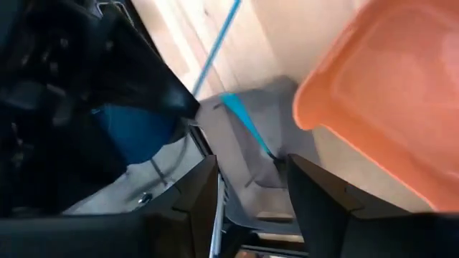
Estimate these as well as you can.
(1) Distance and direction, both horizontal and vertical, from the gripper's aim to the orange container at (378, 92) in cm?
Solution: 14.9 cm to the right, 0.4 cm up
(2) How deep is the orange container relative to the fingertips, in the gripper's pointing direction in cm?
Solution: ~15.1 cm
